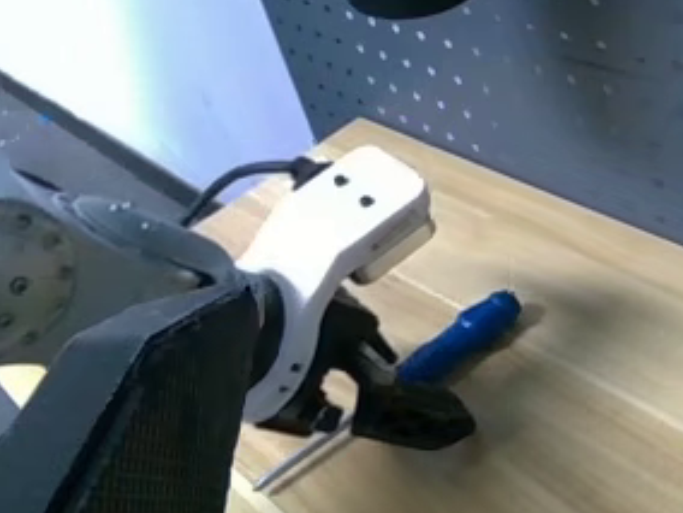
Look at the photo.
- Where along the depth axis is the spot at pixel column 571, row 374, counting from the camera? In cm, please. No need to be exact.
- 43 cm from the camera.
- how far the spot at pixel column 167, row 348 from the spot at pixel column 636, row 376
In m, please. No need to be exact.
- Roughly 0.37 m.
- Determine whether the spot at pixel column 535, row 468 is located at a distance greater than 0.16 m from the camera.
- Yes.
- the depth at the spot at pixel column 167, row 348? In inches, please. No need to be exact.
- The spot at pixel column 167, row 348 sits about 3 in away.
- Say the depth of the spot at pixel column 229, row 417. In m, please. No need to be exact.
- Somewhere near 0.10 m.
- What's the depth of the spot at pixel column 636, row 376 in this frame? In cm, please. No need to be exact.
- Its depth is about 42 cm.
